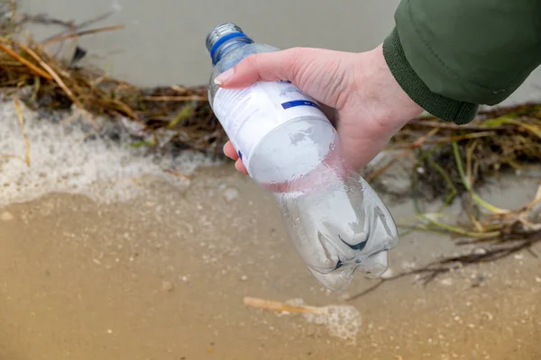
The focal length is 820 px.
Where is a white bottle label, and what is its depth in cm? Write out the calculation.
Position in the image: (260, 112)
Opposite edges: (221, 123), (309, 97)
Size in the image = √((309 − 221)² + (123 − 97)²) = 92 px
Physical size ≈ 6.6 cm
Depth = focal length × physical size / size in the image = 820 × 6.6 / 92 = 58.8 cm
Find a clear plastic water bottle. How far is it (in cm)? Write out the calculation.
Position in the image: (302, 169)
Opposite edges: (212, 31), (374, 277)
Size in the image = √((374 − 212)² + (277 − 31)²) = 295 px
Physical size ≈ 22.6 cm
Depth = focal length × physical size / size in the image = 820 × 22.6 / 295 = 62.8 cm
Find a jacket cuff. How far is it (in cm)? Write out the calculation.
Position in the image: (421, 88)
Opposite edges: (383, 49), (465, 123)
Size in the image = √((465 − 383)² + (123 − 49)²) = 110 px
Physical size ≈ 8.1 cm
Depth = focal length × physical size / size in the image = 820 × 8.1 / 110 = 60.4 cm
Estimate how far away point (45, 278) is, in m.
0.757
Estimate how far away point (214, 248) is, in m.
0.790
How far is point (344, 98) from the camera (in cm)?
63.7
